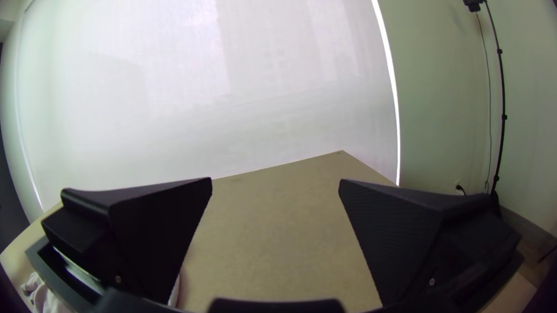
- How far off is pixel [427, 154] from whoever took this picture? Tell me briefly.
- Somewhere near 62.4 cm.
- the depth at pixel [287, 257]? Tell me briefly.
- Approximately 24.6 cm.
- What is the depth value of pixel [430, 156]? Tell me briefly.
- About 61.6 cm from the camera.
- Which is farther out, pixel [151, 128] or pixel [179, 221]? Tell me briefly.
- It would be pixel [151, 128].
